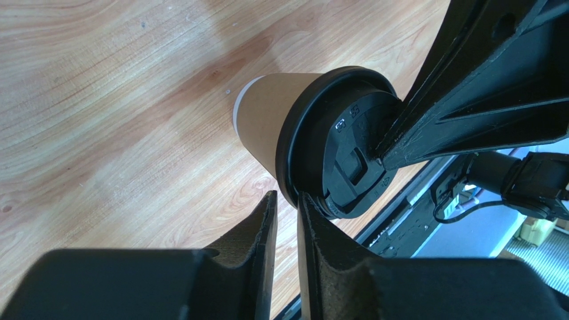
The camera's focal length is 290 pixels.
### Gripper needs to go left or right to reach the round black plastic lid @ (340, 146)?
Right.

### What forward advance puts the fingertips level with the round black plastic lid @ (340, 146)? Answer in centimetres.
About 1.5 centimetres.

